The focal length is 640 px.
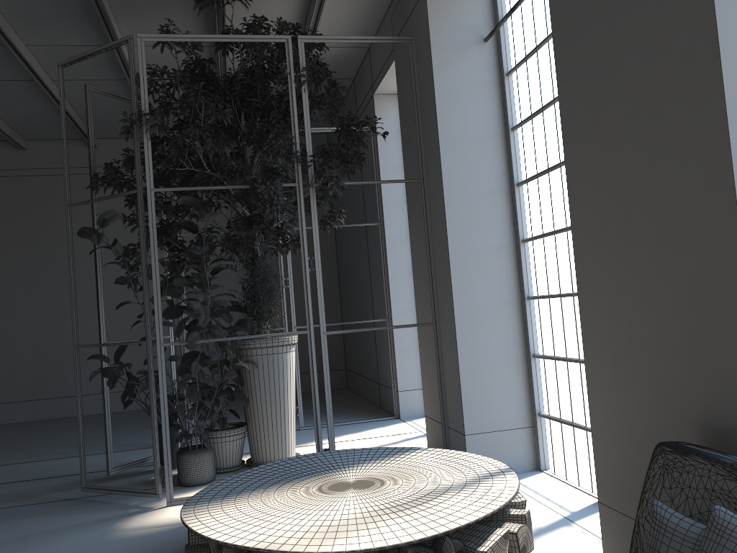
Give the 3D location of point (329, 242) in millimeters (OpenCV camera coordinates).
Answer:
(-663, -578, 10792)

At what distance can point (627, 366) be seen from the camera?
2.60 meters

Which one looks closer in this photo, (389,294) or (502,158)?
(502,158)

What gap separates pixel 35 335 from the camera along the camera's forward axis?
9.77m

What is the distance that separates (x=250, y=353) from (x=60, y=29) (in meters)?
3.91

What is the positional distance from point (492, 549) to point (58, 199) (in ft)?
30.8

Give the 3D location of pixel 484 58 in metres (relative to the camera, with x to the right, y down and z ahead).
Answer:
(0.87, -1.64, 4.81)

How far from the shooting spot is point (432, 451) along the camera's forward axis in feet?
12.7

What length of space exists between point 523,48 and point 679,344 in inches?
114

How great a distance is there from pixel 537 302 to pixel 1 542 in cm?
385

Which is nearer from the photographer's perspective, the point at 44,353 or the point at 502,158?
the point at 502,158

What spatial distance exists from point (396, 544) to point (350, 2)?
5.42m

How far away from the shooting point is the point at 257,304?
5.48 m

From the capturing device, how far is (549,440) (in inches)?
178

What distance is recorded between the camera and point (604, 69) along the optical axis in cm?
261

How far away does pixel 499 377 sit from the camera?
466 centimetres

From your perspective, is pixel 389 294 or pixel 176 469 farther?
pixel 389 294

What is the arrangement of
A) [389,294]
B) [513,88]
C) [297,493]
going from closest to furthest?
[297,493] < [513,88] < [389,294]

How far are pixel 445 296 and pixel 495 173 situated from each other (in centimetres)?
99

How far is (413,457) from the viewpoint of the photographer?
3.77m

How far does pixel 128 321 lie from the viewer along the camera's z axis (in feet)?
33.0

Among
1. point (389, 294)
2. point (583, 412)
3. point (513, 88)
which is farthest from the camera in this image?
point (389, 294)

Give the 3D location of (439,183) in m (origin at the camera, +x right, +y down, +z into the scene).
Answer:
(0.53, -0.69, 4.74)
